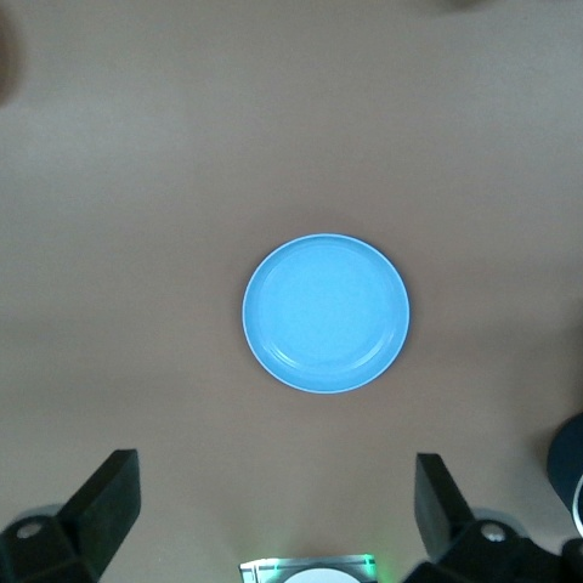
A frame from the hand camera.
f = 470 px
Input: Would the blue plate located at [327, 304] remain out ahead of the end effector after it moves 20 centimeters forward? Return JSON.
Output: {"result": true}
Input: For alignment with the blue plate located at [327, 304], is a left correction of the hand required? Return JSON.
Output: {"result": false}
